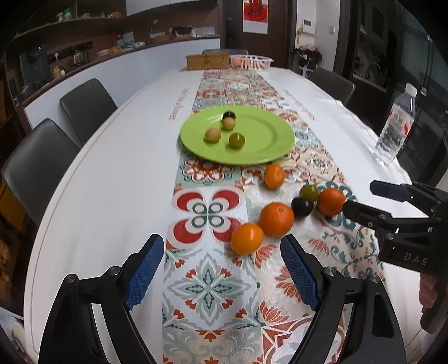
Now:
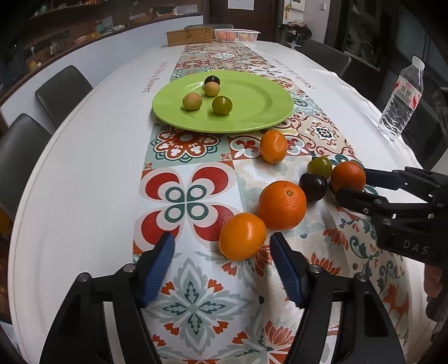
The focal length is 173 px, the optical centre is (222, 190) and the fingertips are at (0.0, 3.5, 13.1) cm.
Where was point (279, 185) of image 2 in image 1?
[274, 205]
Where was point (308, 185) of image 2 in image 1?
[297, 206]
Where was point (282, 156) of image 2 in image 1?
[280, 184]
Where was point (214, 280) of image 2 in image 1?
[225, 269]
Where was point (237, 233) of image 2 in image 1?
[243, 235]
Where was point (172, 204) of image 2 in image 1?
[197, 215]
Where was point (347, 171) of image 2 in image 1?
[331, 196]
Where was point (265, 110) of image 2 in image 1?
[271, 144]
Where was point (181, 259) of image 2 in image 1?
[202, 253]
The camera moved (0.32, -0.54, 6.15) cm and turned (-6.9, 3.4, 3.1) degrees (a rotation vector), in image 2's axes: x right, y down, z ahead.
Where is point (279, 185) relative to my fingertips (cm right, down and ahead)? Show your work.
In image 1: (274, 205)
Lens distortion: too large to triangulate
Estimated depth ≈ 12.6 cm
Right of the camera ≈ 4.3 cm
Down from the camera ≈ -0.3 cm
Offset = (right, down, depth) − fingertips = (4.3, -0.3, 12.6) − (0.0, 3.5, 13.1) = (4.3, -3.8, -0.5) cm
Between the fingers? no
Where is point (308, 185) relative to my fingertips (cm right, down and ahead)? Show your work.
In image 1: (297, 206)
Lens distortion: small
With the camera's turn undone = (297, 206) rotated by (6.9, -3.4, -3.1) degrees = (285, 181)
Shift in x = 285 − 308 = -23 px
Pixels from centre = 285 − 222 = 63 px
Depth = (focal length × move right − pixels from centre × move ahead) / shift = (173 × 0.32 − 63 × 6.15) / (-23) = (55.36 − 387.45) / (-23) = -332.09 / (-23) = 14.4 cm
Right of the camera ≈ 7.9 cm
Down from the camera ≈ -0.4 cm
Offset = (right, down, depth) − fingertips = (7.9, -0.4, 14.4) − (0.0, 3.5, 13.1) = (7.9, -3.9, 1.3) cm
Between the fingers? no
